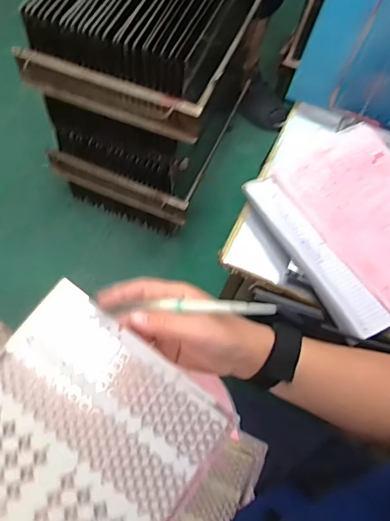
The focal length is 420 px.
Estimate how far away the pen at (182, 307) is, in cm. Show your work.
Opposite edges: (106, 309), (277, 310)
Physical size across the view ≈ 14.1 cm
Apparent size = √((277 − 106)² + (310 − 309)²) = 171 px
Depth = focal length × physical size ÷ apparent size = 420 × 14.1 ÷ 171 = 34.6 cm
